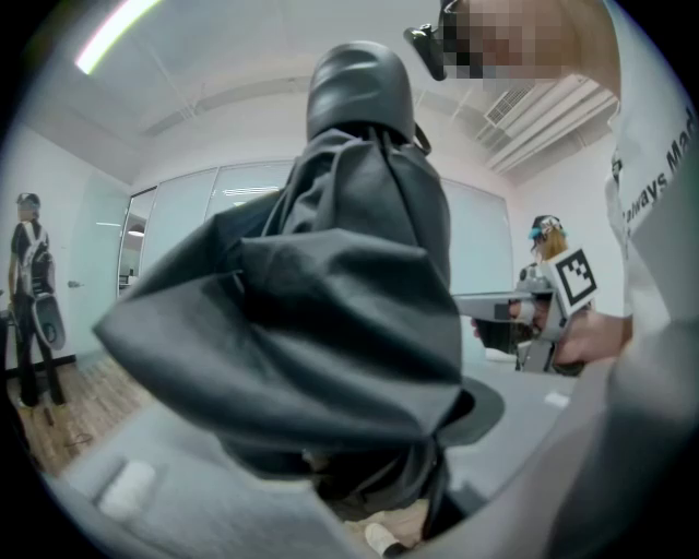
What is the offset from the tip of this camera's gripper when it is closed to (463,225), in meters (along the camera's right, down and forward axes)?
(1.339, -0.705, 1.627)

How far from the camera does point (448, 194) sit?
5.670 ft

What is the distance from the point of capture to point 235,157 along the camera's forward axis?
1497 mm

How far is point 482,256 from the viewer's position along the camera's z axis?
1.758 m

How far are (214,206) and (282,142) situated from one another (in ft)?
3.656

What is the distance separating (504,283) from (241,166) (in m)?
3.691

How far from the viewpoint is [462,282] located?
5.598 ft

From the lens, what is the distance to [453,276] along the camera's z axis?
169.5cm

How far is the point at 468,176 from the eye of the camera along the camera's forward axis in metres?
1.794

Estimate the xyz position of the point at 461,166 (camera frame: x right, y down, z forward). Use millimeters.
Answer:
(1512, -1571, 1787)

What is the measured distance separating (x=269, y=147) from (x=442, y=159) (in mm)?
2216

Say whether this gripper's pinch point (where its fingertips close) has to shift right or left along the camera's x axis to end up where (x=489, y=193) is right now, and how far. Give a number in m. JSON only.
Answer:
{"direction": "right", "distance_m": 1.992}

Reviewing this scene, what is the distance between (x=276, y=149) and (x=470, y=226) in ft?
8.344

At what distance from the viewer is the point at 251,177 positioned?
1.538 meters

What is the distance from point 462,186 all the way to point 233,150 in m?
3.001

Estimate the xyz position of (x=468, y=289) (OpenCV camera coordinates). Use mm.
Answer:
(1356, 130, 1713)

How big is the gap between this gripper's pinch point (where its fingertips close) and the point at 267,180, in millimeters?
2087

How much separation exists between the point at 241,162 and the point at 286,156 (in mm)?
566

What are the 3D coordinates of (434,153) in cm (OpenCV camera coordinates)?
(107.3, -166.3, 173.7)

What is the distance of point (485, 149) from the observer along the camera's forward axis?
74.50 inches

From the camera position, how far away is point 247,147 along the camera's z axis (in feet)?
4.985
